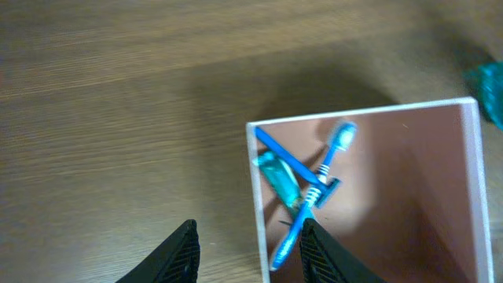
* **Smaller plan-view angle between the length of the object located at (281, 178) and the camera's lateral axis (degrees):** 55
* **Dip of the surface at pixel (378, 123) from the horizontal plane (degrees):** 2
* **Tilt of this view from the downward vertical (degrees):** 1
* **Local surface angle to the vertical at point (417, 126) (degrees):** 3
